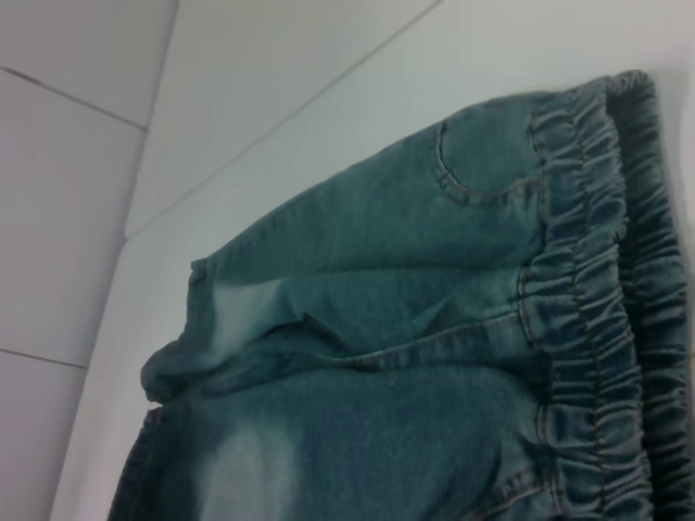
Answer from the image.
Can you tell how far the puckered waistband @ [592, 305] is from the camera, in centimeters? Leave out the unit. 27.7
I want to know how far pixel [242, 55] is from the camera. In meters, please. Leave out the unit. 0.784
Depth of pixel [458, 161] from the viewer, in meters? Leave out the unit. 0.378
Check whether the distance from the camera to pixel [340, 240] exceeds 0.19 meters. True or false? True.
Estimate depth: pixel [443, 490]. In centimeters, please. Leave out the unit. 32.6
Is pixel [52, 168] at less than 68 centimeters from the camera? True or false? False.
